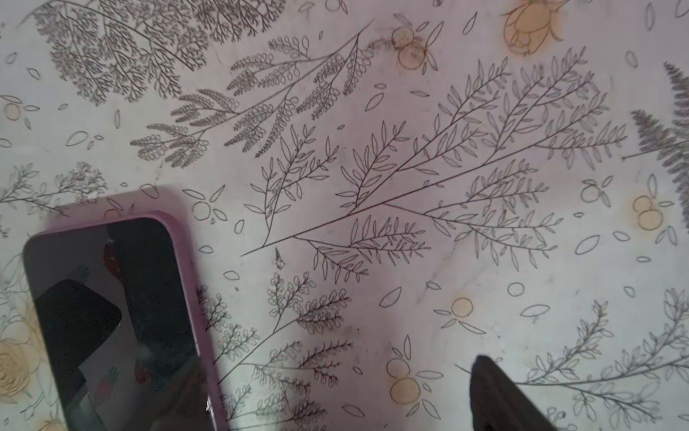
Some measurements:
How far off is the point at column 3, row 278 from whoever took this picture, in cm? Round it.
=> 17 centimetres
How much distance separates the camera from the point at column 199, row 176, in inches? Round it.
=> 6 inches
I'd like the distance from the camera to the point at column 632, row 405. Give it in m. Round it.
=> 0.16 metres
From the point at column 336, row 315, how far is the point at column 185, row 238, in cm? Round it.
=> 7 centimetres
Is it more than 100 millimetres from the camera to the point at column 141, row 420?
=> nope
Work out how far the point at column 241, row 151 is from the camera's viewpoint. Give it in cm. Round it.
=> 15 centimetres
